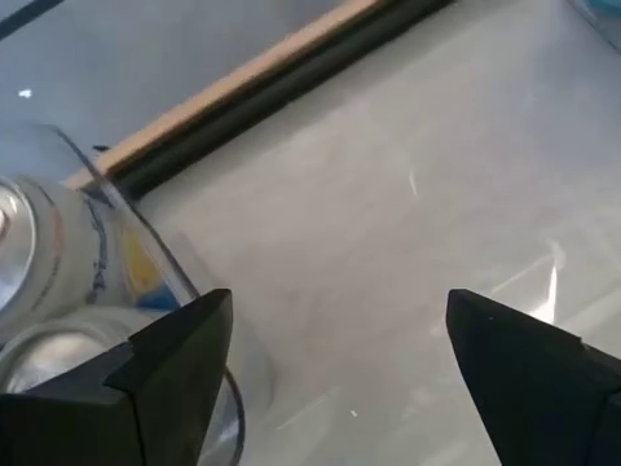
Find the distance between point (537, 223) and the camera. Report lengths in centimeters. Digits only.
23.9
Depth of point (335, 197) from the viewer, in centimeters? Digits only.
25.8
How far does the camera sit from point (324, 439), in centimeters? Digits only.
23.1
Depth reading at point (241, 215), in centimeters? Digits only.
26.4
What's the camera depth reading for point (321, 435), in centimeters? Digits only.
23.2
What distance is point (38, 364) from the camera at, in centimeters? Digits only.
12.6
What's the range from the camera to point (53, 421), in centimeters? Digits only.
4.3
